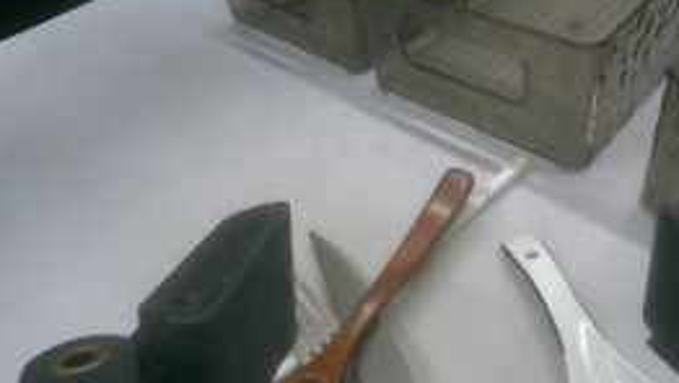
**Compared with the surface at (32, 128), is the surface at (426, 306) farther from the camera? True or false?**
false

**Depth to the wooden spoon at (356, 342), please. Tell me briefly.**
Somewhere near 0.226 m.

**What distance is the table knife at (382, 366) from the camera at? Answer in a sentence.**
It's 0.221 m away.

**Judging from the image, how far is the surface at (32, 128) from the wooden spoon at (356, 342)? Tell me briefly.**
Estimated: 0.305 m.

